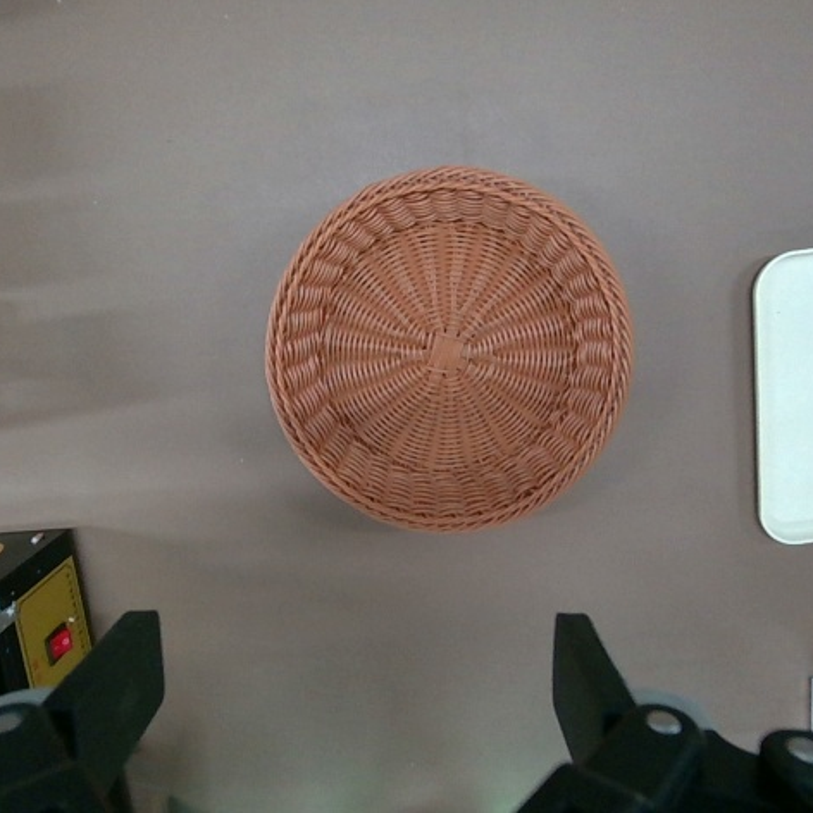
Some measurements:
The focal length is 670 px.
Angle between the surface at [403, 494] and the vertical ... 39°
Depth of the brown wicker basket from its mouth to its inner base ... 5cm
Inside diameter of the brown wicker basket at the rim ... 27cm
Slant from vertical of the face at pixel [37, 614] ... 1°
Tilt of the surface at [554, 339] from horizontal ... 6°
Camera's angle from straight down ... 12°
